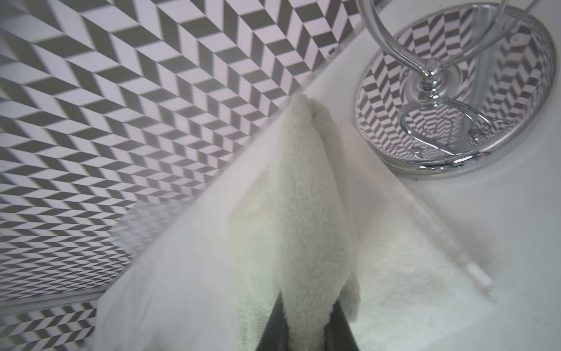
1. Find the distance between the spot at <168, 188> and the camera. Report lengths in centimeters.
I'd say 39.8 centimeters.
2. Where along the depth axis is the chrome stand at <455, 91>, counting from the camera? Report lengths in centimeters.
I'd say 16.9 centimeters.
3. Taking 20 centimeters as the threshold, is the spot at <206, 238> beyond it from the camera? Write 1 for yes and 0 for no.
1
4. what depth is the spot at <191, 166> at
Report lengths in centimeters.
Looks like 37.2 centimeters.
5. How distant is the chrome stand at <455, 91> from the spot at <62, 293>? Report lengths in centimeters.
Somewhere around 100.0 centimeters.
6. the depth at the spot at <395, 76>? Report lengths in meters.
0.205 meters, roughly.
